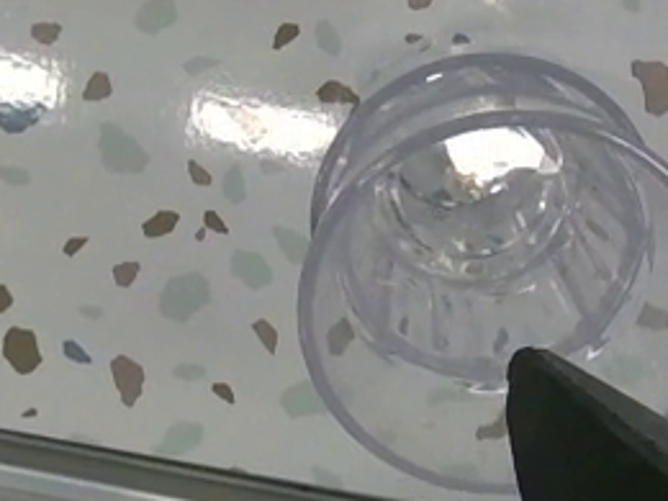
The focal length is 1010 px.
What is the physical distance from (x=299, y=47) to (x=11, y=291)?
0.447ft

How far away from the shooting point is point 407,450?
0.375 metres

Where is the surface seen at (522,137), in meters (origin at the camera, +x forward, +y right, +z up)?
(0.333, 0.060, 0.037)

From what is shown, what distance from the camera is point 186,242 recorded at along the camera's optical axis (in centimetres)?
35.0

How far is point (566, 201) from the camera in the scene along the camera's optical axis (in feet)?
1.115

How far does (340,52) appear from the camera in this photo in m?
0.326

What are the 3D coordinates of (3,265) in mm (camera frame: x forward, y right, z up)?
(355, -119, -6)

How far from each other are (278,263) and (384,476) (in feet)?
0.303

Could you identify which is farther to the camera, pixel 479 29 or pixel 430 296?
pixel 430 296

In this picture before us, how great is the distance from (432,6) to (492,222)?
7.4cm

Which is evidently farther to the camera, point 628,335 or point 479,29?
point 628,335

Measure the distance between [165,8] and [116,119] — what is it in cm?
4.1

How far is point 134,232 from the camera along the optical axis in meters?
0.349

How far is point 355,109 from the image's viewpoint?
33.2cm

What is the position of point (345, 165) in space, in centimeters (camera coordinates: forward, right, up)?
(33.8, 0.3, 2.8)

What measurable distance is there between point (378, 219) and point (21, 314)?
13.4 cm

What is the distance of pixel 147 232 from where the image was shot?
0.349 metres

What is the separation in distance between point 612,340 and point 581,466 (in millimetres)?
249

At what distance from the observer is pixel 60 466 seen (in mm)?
380

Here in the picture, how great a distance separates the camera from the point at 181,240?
34.9cm
